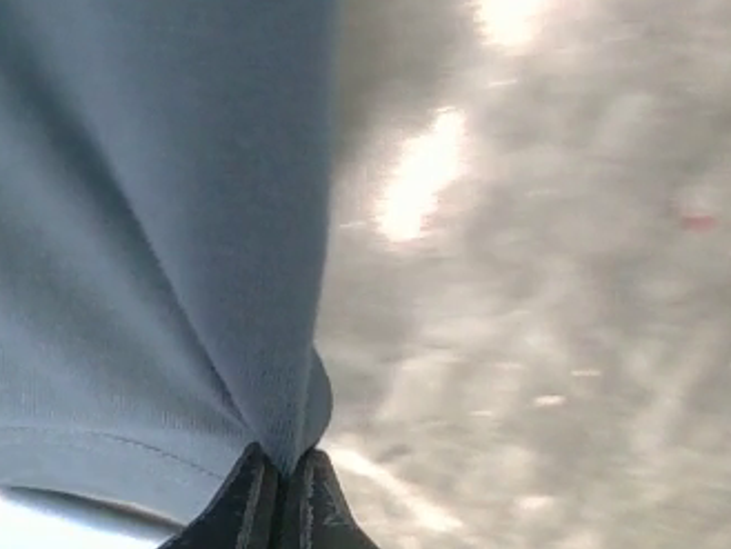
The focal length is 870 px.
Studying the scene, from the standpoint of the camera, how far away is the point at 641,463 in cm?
21.3

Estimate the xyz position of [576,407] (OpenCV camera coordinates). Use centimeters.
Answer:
(4.9, 3.1, 20.3)

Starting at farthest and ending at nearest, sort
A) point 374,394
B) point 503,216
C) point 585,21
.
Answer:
point 374,394 → point 503,216 → point 585,21

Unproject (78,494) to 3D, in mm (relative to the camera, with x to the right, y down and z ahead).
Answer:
(-72, 55, 212)

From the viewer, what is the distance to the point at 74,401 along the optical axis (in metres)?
0.191

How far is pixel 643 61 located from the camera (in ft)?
0.521

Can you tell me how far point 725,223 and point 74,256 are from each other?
0.130 metres

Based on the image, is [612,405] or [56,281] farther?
[612,405]

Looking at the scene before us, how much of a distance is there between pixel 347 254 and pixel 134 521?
0.315ft

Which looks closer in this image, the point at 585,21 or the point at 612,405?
the point at 585,21

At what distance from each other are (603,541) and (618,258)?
8.9 centimetres

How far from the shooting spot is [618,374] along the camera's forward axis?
0.198m

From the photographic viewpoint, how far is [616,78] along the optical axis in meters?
0.161

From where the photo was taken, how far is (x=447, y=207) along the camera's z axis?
0.568 feet

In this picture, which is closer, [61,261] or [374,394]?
[61,261]

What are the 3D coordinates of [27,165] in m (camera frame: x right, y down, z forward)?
(-0.064, -0.021, 0.165)

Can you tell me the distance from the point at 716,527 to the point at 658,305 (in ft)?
0.257

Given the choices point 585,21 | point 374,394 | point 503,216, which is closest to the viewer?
point 585,21

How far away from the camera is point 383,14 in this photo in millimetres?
153

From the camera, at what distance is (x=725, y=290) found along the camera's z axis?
0.186 meters

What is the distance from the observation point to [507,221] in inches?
6.89

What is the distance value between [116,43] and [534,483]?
141 mm
